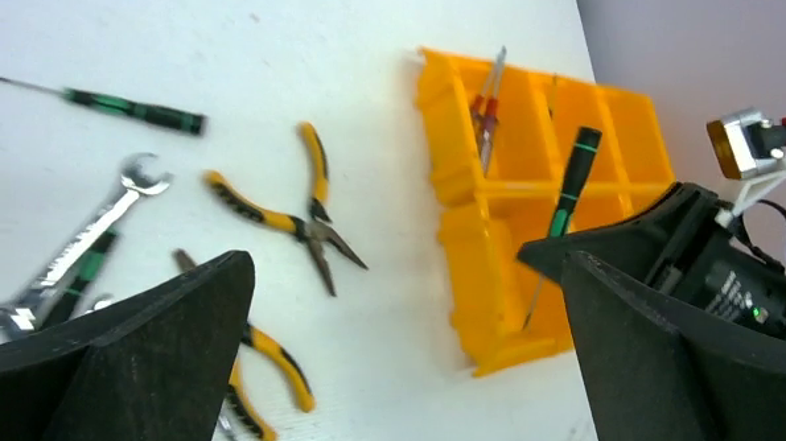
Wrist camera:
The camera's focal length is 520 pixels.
Where should a robot be, right or left of the long green-handled screwdriver at column 132, row 108, to pull it away from the side edge of the picture it's nearest? Return JSON.
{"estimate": "right"}
A stop to keep the long green-handled screwdriver at column 132, row 108 from being shoved away by the gripper should go on which side of the long green-handled screwdriver at column 132, row 108, left or right, in the camera's view? Return JSON.
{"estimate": "left"}
